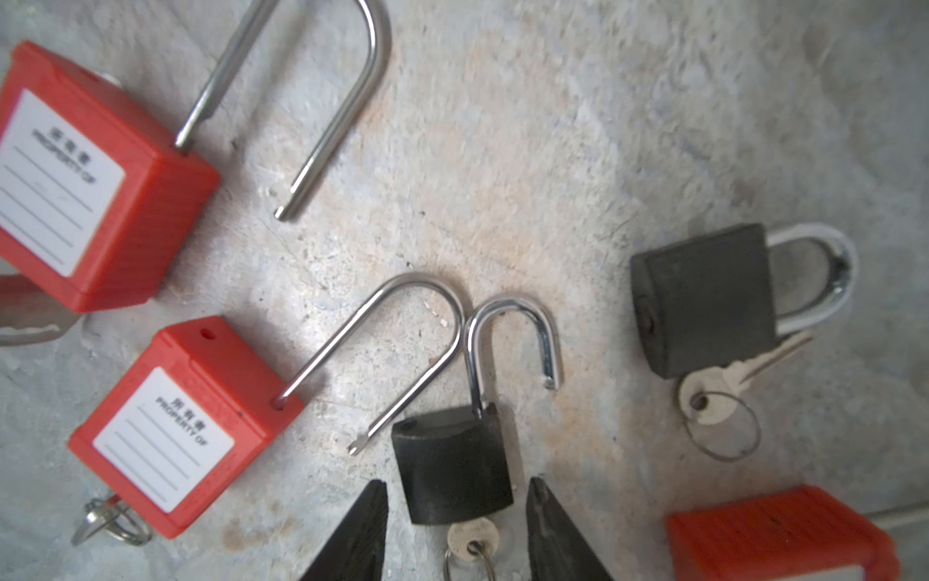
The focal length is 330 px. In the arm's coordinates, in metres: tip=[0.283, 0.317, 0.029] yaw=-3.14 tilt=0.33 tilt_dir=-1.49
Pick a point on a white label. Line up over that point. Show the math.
White label: at (59, 178)
Spot straight below the gripper: (444, 498)
Error right in the picture ≈ -0.089 m
Error up in the picture ≈ 0.082 m
Picture right, in the arm's axes = (cos(yaw), sin(yaw)) = (cos(-3.14), sin(-3.14)) = (-1.000, -0.002)
Picture up, in the arm's axes = (-sin(yaw), cos(yaw)) = (0.002, -1.000)
Move = error right · picture right + error up · picture up = -0.089 · (-1.000, -0.002) + 0.082 · (0.002, -1.000) = (0.089, -0.082) m
Goal = tip + move = (0.283, 0.317) + (0.089, -0.082) = (0.372, 0.235) m
Distance to move = √(0.089² + (-0.082)²) = 0.121 m
Already lined up (within 0.02 m)? 0.121 ≥ 0.02, so no
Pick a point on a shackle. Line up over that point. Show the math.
Shackle: at (411, 279)
Spot straight below the gripper: (444, 498)
Error right in the picture ≈ -0.009 m
Error up in the picture ≈ 0.058 m
Picture right, in the arm's axes = (cos(yaw), sin(yaw)) = (cos(-3.14), sin(-3.14)) = (-1.000, -0.002)
Picture up, in the arm's axes = (-sin(yaw), cos(yaw)) = (0.002, -1.000)
Move = error right · picture right + error up · picture up = -0.009 · (-1.000, -0.002) + 0.058 · (0.002, -1.000) = (0.009, -0.058) m
Goal = tip + move = (0.283, 0.317) + (0.009, -0.058) = (0.292, 0.259) m
Distance to move = √(0.009² + (-0.058)²) = 0.059 m
Already lined up (within 0.02 m)? 0.059 ≥ 0.02, so no
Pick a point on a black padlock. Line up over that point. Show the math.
Black padlock: at (708, 321)
Spot straight below the gripper: (444, 498)
Error right in the picture ≈ 0.068 m
Error up in the picture ≈ 0.049 m
Picture right, in the arm's axes = (cos(yaw), sin(yaw)) = (cos(-3.14), sin(-3.14)) = (-1.000, -0.002)
Picture up, in the arm's axes = (-sin(yaw), cos(yaw)) = (0.002, -1.000)
Move = error right · picture right + error up · picture up = 0.068 · (-1.000, -0.002) + 0.049 · (0.002, -1.000) = (-0.068, -0.049) m
Goal = tip + move = (0.283, 0.317) + (-0.068, -0.049) = (0.215, 0.268) m
Distance to move = √((-0.068)² + (-0.049)²) = 0.084 m
Already lined up (within 0.02 m)? 0.084 ≥ 0.02, so no
